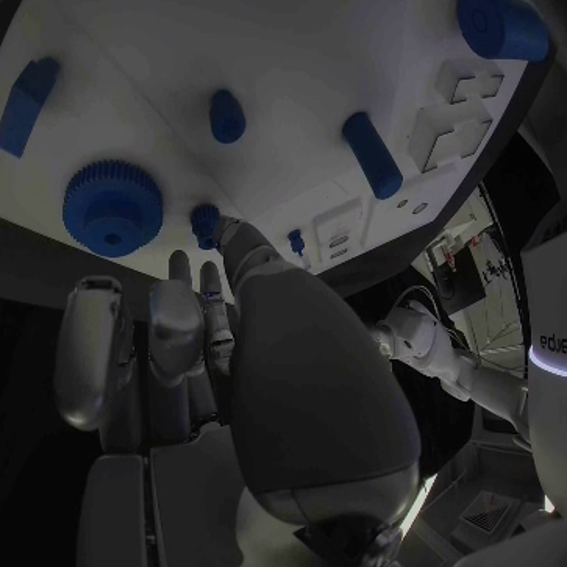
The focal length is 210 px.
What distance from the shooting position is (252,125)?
86mm

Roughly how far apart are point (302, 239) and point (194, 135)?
149 mm

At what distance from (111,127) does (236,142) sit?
2.37 inches

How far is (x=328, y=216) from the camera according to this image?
20.2 cm

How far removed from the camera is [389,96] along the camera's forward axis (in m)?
0.089

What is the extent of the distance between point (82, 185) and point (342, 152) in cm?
14.5

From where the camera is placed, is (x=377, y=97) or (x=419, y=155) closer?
(x=377, y=97)

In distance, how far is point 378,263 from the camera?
464mm

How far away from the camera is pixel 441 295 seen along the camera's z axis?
4.586 ft

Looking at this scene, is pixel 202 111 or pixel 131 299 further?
pixel 131 299

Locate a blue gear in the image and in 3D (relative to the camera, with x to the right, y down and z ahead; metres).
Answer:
(113, 208), at (-0.087, -0.033, 0.084)

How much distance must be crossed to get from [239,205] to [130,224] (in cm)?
6.7

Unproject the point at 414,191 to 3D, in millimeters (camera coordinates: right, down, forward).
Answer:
(146, -82, 202)

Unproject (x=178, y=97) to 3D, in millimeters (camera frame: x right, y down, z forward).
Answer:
(-37, -57, 61)

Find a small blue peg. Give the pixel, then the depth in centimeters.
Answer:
[206,221], 13.5 centimeters

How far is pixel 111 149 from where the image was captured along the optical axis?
7.2 cm

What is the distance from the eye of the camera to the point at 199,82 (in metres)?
0.060

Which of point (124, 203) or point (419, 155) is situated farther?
point (419, 155)

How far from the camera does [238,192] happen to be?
121 millimetres
